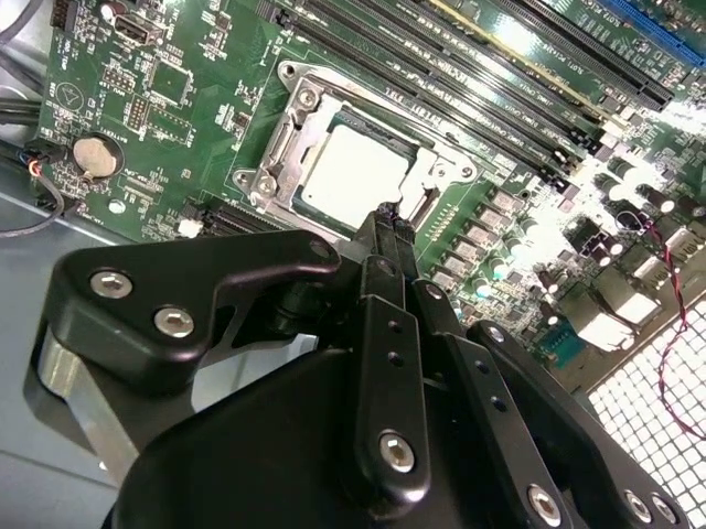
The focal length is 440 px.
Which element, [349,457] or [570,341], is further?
[570,341]

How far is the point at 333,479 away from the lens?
64 millimetres

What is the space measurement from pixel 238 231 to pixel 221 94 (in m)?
0.067

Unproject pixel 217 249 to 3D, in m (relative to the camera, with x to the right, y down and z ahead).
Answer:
(-0.028, -0.003, 0.092)

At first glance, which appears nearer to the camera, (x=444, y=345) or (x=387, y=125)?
(x=444, y=345)

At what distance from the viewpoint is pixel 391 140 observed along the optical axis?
20.0 centimetres

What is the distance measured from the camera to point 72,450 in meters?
0.146

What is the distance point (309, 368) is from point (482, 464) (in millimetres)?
34

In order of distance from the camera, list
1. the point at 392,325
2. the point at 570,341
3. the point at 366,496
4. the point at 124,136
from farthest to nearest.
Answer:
1. the point at 570,341
2. the point at 124,136
3. the point at 392,325
4. the point at 366,496

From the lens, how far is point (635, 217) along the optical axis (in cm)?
19.9

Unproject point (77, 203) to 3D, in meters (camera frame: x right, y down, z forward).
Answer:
(-0.142, -0.031, 0.224)

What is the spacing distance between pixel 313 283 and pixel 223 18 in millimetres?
136

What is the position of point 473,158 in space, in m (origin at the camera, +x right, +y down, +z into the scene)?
(0.058, -0.049, 0.206)

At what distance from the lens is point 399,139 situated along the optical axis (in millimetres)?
198

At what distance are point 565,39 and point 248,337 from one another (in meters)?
0.168

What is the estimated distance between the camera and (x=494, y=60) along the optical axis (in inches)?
7.18

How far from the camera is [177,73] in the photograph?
19.1cm

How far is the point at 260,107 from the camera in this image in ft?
0.649

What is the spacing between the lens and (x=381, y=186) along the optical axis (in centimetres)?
20.7

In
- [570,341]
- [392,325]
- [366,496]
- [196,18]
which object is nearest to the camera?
[366,496]

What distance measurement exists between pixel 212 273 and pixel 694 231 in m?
0.231

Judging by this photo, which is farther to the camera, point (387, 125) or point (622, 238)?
point (622, 238)
